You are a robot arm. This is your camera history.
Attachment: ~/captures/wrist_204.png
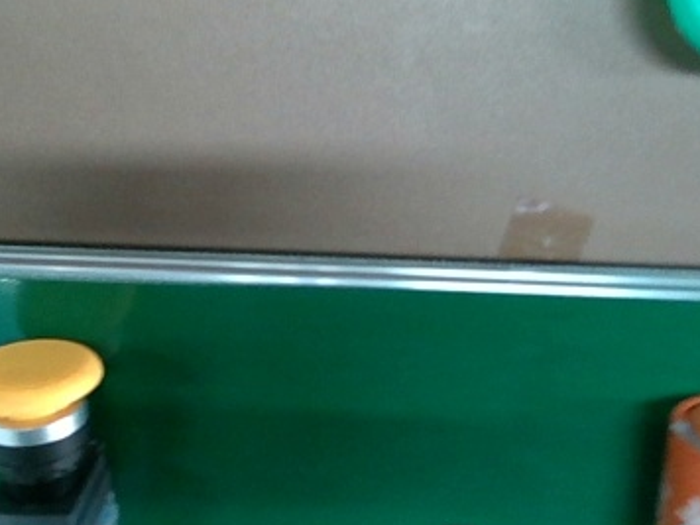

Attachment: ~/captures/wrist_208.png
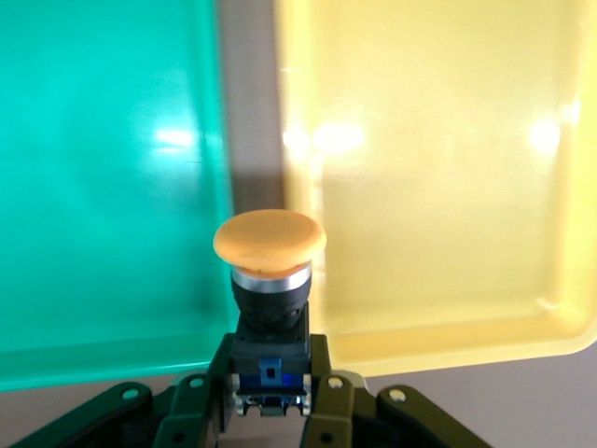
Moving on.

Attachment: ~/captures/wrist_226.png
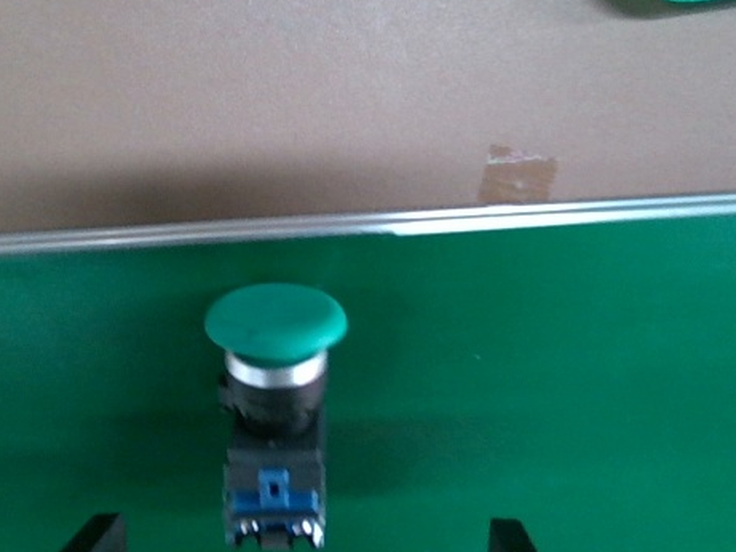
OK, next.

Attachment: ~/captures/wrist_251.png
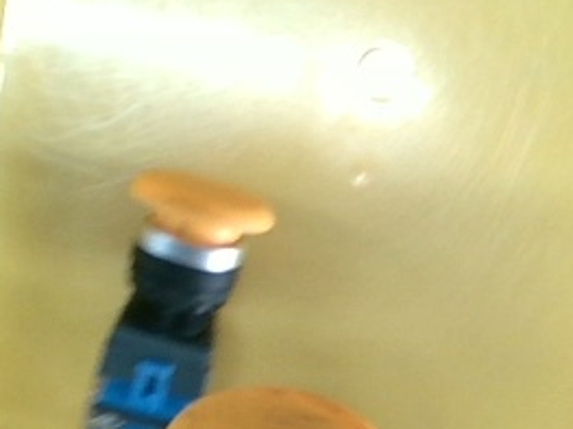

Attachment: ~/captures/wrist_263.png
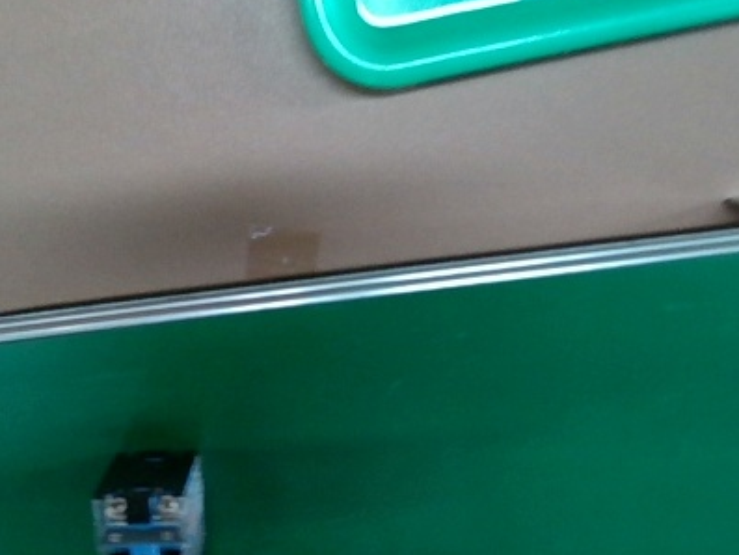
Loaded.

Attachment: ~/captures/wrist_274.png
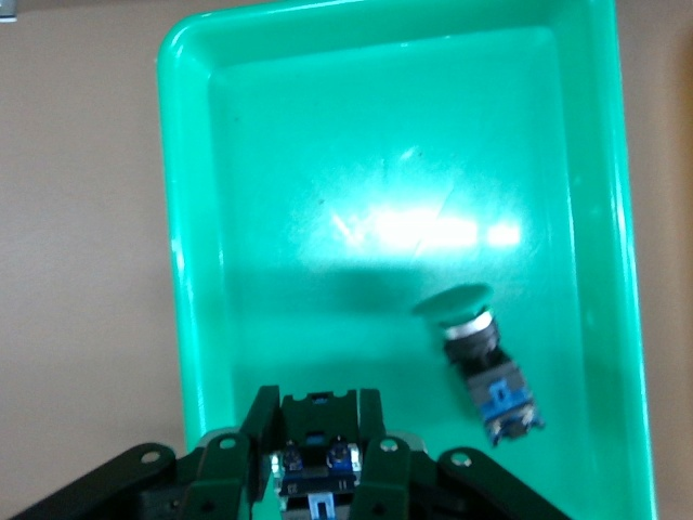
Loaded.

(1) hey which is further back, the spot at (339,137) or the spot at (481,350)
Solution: spot at (339,137)
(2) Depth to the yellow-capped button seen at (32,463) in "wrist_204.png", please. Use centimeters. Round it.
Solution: 20
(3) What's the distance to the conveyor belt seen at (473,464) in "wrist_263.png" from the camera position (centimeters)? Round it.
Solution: 25
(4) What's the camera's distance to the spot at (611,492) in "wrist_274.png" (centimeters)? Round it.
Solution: 23
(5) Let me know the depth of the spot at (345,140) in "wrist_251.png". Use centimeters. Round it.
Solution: 25
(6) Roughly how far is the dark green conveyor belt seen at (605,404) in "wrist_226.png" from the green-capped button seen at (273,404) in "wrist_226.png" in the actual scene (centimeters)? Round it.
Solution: 11
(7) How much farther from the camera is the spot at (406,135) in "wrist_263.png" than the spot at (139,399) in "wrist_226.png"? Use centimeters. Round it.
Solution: 10
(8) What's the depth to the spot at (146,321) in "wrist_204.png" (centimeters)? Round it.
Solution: 22
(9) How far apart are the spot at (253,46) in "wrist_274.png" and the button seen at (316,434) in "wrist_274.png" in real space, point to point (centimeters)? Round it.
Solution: 22
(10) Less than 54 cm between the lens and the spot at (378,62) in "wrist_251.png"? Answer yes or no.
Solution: Yes.
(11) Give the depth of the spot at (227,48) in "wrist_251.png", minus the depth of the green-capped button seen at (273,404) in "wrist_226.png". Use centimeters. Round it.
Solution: 7
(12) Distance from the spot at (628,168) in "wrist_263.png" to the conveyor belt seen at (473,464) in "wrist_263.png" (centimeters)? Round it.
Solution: 14
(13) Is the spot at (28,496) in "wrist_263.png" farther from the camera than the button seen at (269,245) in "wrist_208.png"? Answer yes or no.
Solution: Yes.
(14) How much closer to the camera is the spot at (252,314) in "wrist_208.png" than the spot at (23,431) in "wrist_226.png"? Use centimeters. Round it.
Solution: 7
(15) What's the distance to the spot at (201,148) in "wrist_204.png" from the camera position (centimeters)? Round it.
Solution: 28
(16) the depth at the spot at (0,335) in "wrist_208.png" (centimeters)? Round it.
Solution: 28
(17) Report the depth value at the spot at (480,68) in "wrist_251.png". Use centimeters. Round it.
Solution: 25
